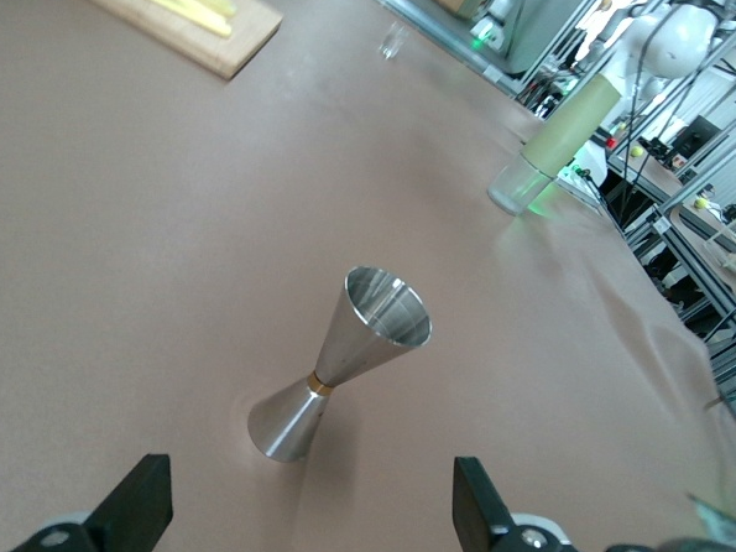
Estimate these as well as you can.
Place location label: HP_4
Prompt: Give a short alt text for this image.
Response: Metal jigger on a brown table

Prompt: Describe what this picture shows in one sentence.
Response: A shiny metal double-ended jigger stands on a light brown table in front of two dark gripper fingers, with a clear and green container, a wooden board and lab equipment farther back.

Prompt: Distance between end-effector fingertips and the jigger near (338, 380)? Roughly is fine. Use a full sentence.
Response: The Euclidean distance from the gripper fingertips to the jigger near (338, 380) is 3 in.

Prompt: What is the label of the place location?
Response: HP_4

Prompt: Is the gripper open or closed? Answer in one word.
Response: Open

